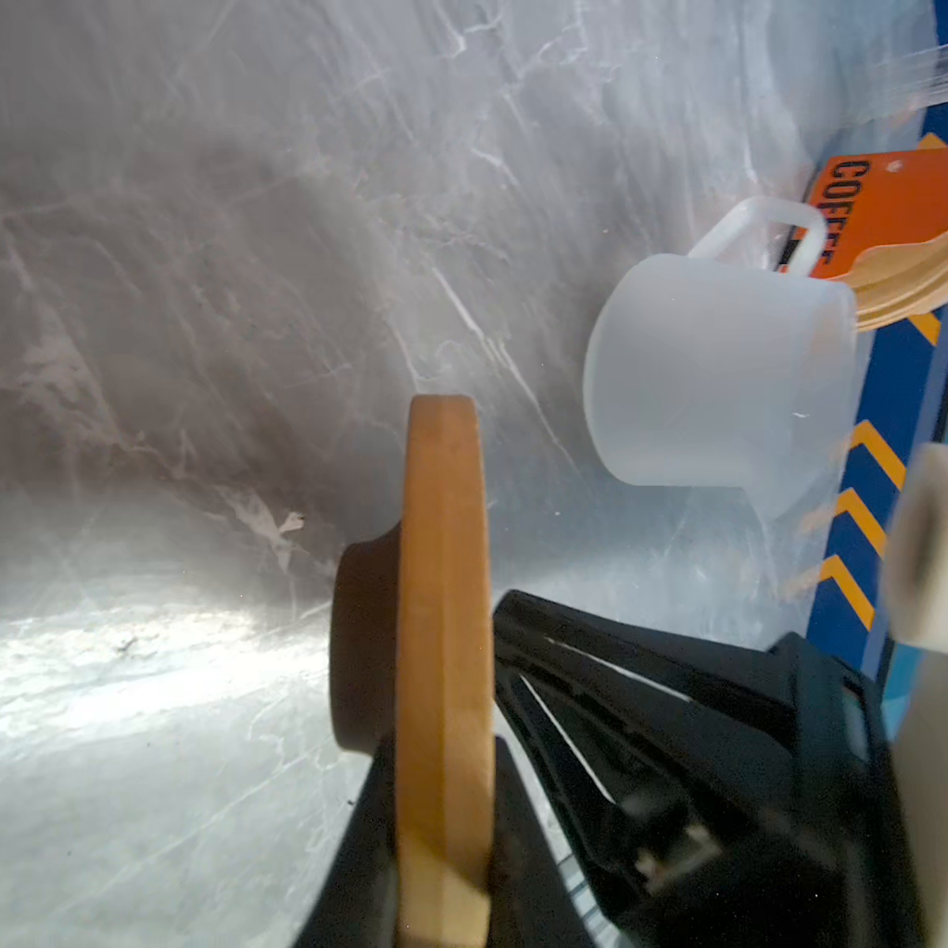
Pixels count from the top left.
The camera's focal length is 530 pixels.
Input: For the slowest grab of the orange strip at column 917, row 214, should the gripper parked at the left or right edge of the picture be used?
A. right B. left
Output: B
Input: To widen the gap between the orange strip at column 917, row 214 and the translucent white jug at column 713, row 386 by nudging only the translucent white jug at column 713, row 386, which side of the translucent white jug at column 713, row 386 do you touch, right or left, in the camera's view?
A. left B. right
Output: B
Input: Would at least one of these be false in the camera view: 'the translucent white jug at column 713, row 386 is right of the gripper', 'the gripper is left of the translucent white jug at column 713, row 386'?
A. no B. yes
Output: A
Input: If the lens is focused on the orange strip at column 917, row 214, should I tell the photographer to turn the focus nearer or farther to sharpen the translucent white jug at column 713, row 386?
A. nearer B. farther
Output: A
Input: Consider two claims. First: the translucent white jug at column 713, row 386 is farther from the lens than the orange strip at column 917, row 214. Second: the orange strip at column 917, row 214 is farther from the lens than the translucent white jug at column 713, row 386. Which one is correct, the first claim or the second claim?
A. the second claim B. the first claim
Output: A
